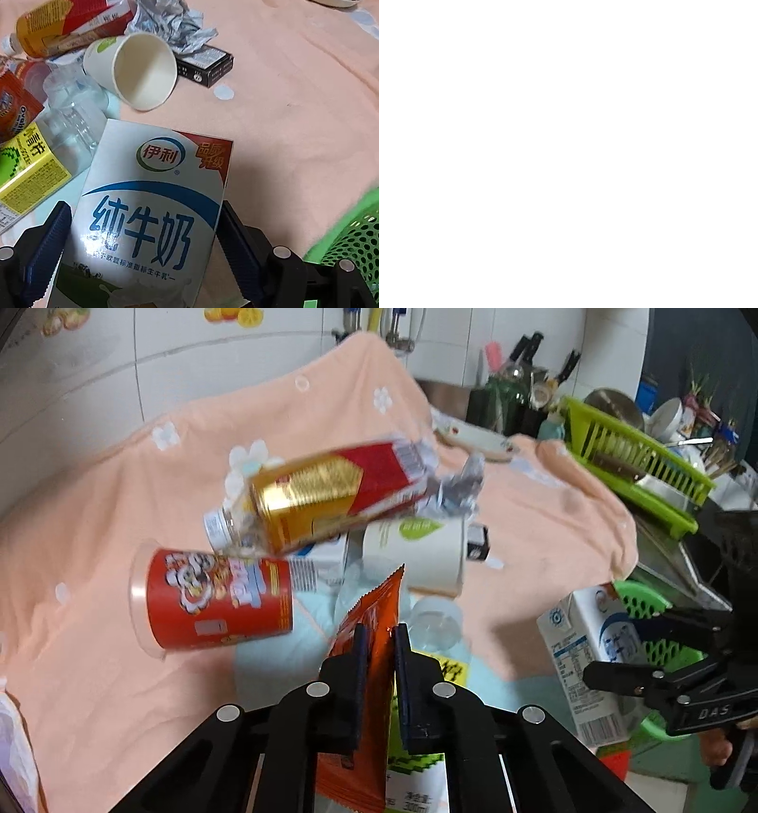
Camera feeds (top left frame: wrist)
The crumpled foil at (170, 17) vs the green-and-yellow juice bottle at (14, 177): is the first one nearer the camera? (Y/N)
N
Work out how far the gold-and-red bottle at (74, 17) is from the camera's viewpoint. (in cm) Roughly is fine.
20 cm
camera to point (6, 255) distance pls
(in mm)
61 mm
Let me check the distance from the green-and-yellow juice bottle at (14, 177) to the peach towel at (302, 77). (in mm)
280 mm
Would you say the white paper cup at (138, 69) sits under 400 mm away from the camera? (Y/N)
Y
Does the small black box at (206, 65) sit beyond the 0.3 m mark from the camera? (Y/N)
N
